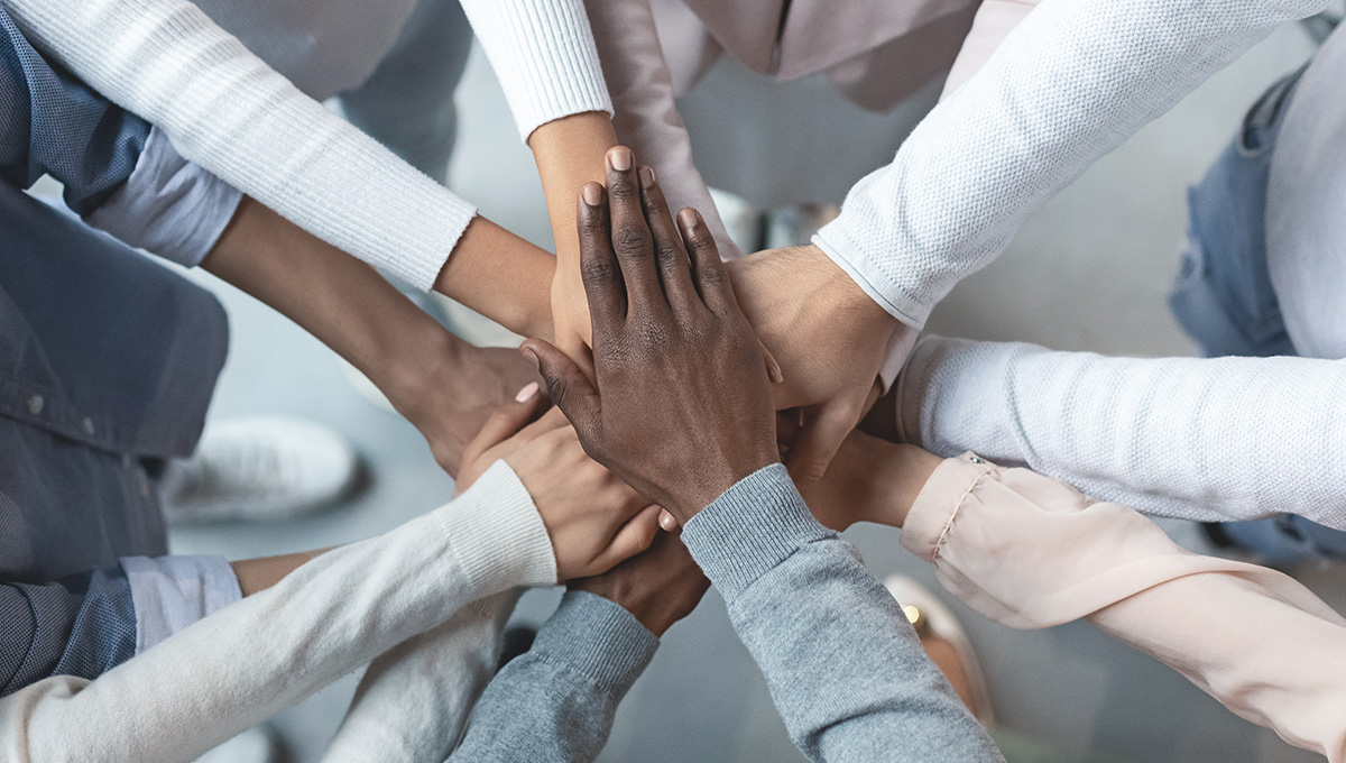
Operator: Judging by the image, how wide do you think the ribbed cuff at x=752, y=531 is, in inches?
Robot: ~3 inches
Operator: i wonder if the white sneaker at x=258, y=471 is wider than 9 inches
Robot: no
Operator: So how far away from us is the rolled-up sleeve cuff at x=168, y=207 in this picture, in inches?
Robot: ~28 inches
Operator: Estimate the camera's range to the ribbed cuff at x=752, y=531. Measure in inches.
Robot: ~23 inches
